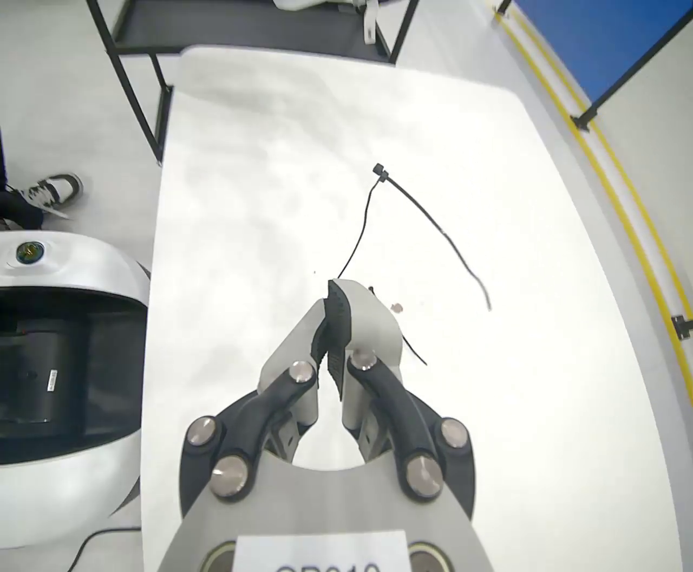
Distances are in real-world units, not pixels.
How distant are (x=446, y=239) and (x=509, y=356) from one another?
154mm

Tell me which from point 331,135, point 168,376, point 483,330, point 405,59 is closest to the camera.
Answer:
point 168,376

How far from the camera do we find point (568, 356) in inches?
12.22

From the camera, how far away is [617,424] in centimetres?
29.4

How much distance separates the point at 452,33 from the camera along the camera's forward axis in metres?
1.71

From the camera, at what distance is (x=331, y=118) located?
1.176 ft

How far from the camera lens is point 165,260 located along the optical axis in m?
0.25

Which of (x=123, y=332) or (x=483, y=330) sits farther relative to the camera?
(x=123, y=332)

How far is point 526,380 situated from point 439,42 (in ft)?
7.35

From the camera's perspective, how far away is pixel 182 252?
253mm

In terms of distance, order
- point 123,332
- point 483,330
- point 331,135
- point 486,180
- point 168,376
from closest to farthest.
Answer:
point 168,376 < point 483,330 < point 331,135 < point 486,180 < point 123,332

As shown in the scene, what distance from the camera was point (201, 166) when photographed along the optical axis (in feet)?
0.95

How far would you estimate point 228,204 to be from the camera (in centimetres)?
28.0

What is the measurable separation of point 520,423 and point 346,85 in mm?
505

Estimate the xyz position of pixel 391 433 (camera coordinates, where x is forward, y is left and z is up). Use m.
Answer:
(0.069, -0.014, -0.039)

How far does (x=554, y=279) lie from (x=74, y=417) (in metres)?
0.82

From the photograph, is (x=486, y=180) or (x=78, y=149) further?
(x=78, y=149)

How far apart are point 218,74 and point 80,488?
654mm

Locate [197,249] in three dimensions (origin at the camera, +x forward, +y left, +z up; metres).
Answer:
(0.257, 0.139, 0.035)

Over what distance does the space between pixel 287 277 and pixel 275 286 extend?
0.01 meters

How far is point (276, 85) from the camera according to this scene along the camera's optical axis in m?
0.36

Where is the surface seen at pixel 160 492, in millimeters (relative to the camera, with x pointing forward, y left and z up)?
(190, 133, -154)

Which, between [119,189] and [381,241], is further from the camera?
[119,189]
